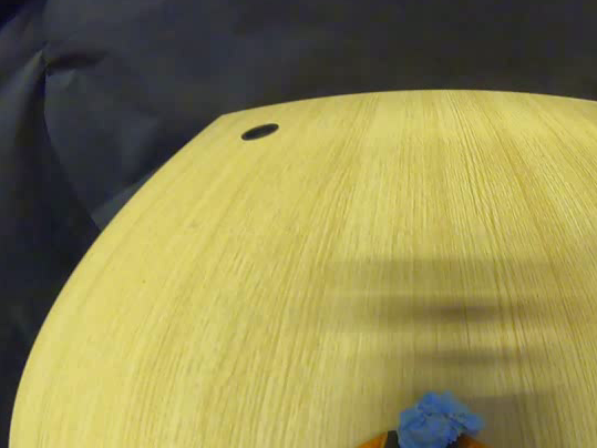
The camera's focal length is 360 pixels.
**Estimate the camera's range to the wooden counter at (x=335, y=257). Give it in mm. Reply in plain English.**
The distance between the lens and the wooden counter at (x=335, y=257) is 239 mm.

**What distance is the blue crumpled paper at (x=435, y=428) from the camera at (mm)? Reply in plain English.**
In camera coordinates, the blue crumpled paper at (x=435, y=428) has a depth of 103 mm.

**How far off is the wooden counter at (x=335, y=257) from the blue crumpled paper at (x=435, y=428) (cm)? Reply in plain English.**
Going straight from the blue crumpled paper at (x=435, y=428) to the wooden counter at (x=335, y=257) covers 15.0 cm.

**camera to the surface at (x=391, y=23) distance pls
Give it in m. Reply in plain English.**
Along the camera's viewing axis, the surface at (x=391, y=23) is 0.456 m out.

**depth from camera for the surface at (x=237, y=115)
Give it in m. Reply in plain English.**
The surface at (x=237, y=115) appears at a camera distance of 0.600 m.

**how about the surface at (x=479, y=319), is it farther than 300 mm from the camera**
No

